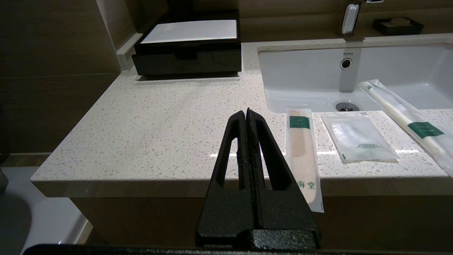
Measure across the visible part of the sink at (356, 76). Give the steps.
Physical size: about 15.2 cm
Opposite edges: (355, 47), (357, 106)
Size in pixels = sqrt((357 - 355)^2 + (106 - 47)^2) = 59 px
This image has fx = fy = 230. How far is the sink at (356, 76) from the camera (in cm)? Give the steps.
Distance from the camera = focal length * physical size / size in pixels = 230 * 15.2 / 59 = 59.3 cm
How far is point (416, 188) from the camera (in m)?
0.28
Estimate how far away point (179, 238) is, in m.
0.41
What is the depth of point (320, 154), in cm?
30.3
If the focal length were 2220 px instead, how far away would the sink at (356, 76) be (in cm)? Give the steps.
Distance from the camera = focal length * physical size / size in pixels = 2220 * 15.2 / 59 = 571.9 cm
